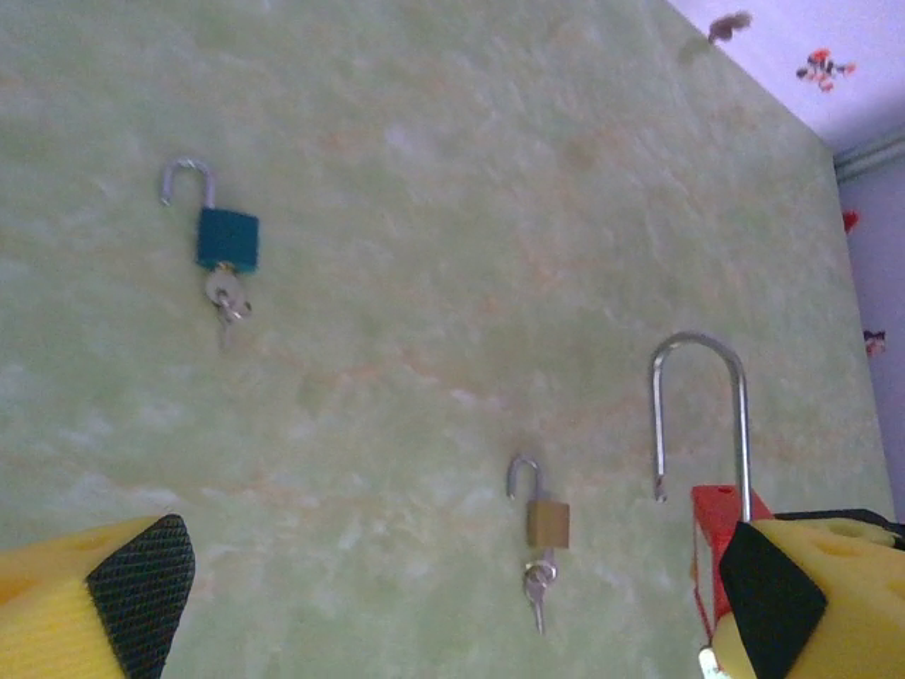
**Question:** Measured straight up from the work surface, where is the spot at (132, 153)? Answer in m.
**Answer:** 0.000 metres.

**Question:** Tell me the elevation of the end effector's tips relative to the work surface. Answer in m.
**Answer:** 0.161 metres.

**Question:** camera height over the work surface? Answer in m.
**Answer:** 0.243 metres.

